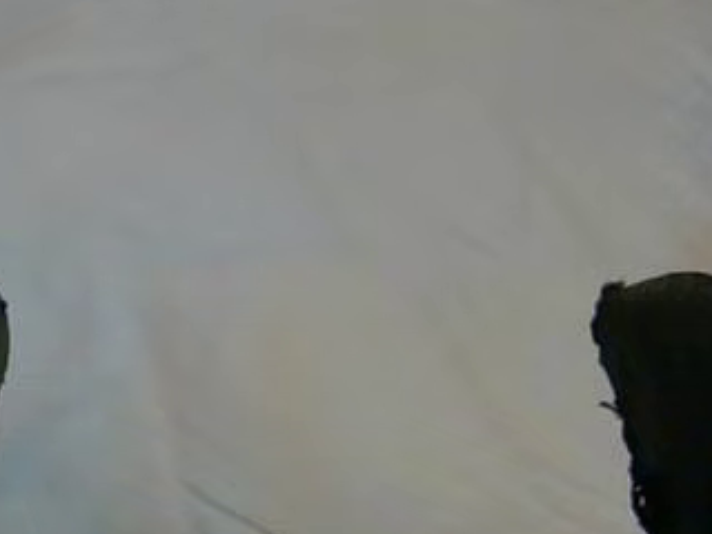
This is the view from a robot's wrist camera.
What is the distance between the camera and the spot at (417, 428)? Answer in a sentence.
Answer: The range from the camera to the spot at (417, 428) is 12.4 inches.
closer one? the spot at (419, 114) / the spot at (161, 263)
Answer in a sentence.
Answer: Comparing the spot at (419, 114) and the spot at (161, 263), the smaller distance from the camera belongs to the spot at (161, 263).
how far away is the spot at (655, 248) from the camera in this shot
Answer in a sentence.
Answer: The camera depth at the spot at (655, 248) is 16.5 inches.
